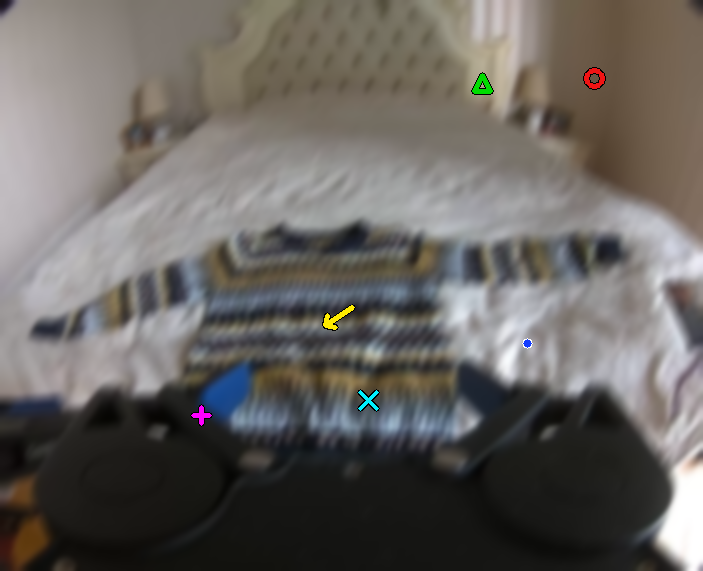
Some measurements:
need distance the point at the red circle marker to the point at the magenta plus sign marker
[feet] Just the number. 8.3
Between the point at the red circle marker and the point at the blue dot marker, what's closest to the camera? point at the blue dot marker
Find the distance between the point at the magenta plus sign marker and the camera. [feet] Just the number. 0.2
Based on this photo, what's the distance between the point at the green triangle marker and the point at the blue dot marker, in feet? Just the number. 5.6
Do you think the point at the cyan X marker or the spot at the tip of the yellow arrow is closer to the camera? point at the cyan X marker
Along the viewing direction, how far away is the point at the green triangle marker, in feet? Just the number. 4.9
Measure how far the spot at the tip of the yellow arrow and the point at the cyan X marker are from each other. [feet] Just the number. 0.4
